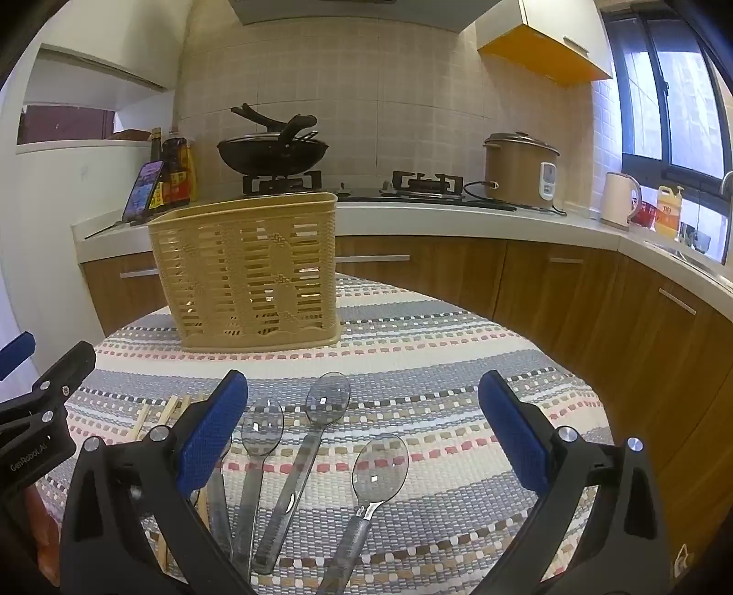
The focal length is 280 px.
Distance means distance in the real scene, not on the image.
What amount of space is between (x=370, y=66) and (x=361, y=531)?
1201 millimetres

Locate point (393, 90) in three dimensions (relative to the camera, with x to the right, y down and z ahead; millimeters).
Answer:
(106, -773, 842)

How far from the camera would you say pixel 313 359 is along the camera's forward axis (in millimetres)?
265

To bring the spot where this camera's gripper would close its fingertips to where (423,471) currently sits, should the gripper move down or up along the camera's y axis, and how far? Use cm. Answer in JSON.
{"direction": "down", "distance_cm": 7.9}

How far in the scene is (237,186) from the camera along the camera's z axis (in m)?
0.92

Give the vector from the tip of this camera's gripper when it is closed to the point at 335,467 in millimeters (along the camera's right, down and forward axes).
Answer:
(-21, 77, 34)

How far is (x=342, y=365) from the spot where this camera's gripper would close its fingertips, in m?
0.13

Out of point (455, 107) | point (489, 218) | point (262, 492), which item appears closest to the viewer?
point (262, 492)

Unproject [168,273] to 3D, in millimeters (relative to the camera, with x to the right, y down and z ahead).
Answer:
(-188, -24, 221)

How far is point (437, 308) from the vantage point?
354mm

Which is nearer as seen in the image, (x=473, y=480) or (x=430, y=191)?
(x=473, y=480)

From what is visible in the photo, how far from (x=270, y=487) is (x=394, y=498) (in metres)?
0.08

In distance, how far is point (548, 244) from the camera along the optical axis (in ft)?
1.80

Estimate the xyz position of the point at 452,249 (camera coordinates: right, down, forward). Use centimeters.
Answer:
(17.0, -9.5, 52.6)

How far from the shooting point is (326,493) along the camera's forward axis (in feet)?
0.47

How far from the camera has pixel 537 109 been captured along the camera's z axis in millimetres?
897

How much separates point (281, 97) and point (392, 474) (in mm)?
1110

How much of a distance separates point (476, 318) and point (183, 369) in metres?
0.34

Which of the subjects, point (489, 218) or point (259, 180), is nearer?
point (489, 218)

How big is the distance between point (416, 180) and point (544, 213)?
1.290 ft

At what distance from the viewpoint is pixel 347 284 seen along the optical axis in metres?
0.41

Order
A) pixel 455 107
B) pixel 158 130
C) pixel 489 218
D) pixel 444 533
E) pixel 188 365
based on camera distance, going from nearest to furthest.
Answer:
pixel 444 533, pixel 188 365, pixel 489 218, pixel 158 130, pixel 455 107

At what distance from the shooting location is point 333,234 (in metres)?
0.24

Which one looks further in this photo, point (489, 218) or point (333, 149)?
point (333, 149)

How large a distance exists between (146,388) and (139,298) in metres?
0.40

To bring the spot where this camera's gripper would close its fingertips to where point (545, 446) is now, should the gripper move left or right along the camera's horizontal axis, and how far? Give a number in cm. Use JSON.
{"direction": "right", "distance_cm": 4.9}

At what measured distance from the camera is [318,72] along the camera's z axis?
777 mm
